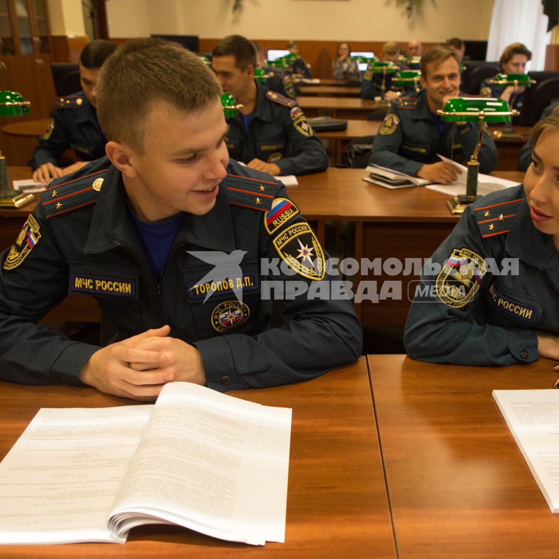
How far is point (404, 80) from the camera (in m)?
4.42
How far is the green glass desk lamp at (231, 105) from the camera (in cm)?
233.8
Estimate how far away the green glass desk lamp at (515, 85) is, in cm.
343.9
